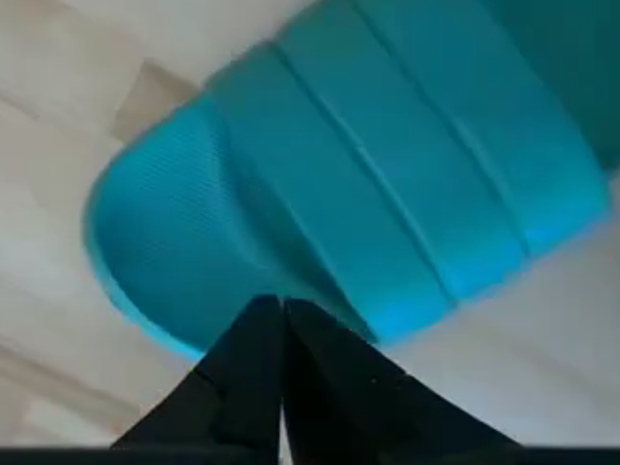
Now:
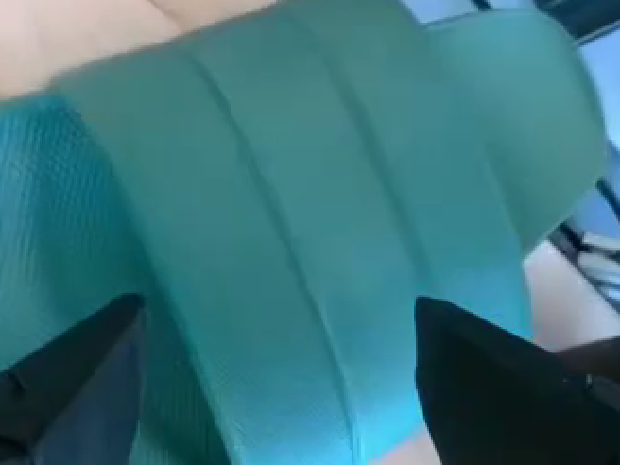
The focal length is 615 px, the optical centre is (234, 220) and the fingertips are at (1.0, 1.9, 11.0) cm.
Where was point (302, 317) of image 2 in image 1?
[376, 200]
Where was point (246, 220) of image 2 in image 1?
[327, 147]
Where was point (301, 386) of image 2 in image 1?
[385, 251]
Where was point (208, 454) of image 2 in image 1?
[339, 295]
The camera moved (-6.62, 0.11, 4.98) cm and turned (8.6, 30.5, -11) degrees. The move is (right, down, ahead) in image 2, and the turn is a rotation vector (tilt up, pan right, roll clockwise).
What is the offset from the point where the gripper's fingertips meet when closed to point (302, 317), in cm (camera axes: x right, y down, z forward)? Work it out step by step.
Match in image 1: (376, 200)
Lens distortion: small
Corrected for the turn = (376, 200) rotated by (-8.6, -30.5, 11) degrees = (33, 290)
Disparity in x = 33 - 302 = -269 px
Pixels from centre = 33 - 234 = -201 px
Depth = (focal length × move right - pixels from centre × move ahead) / disparity = (615 × (-6.62) - (-201) × 4.98) / (-269) = (-4071.3 - (-1000.98)) / (-269) = -3070.32 / (-269) = 11.4 cm
Right of the camera = (x - centre x) × depth / focal length = (302 - 234) × 11.4 / 615 = 1.3 cm
Down from the camera = (y - centre y) × depth / focal length = (317 - 220) × 11.4 / 615 = 1.8 cm
Offset = (right, down, depth) - fingertips = (1.3, 1.8, 11.4) - (1.0, 1.9, 11.0) = (0.3, -0.1, 0.4) cm
Would the fingertips close on that exact spot? yes
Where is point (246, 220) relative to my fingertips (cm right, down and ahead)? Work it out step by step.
Match in image 1: (327, 147)
Lens distortion: small
Corrected for the turn = (327, 147) rotated by (-8.6, -30.5, 11) degrees = (-7, 226)
Disparity in x = -7 - 246 = -253 px
Pixels from centre = -7 - 234 = -241 px
Depth = (focal length × move right - pixels from centre × move ahead) / disparity = (615 × (-6.62) - (-241) × 4.98) / (-253) = (-4071.3 - (-1200.18)) / (-253) = -2871.12 / (-253) = 11.3 cm
Right of the camera = (x - centre x) × depth / focal length = (246 - 234) × 11.3 / 615 = 0.2 cm
Down from the camera = (y - centre y) × depth / focal length = (220 - 220) × 11.3 / 615 = 0.0 cm
Offset = (right, down, depth) - fingertips = (0.2, 0.0, 11.3) - (1.0, 1.9, 11.0) = (-0.8, -1.9, 0.3) cm
Would the fingertips close on that exact spot? maybe
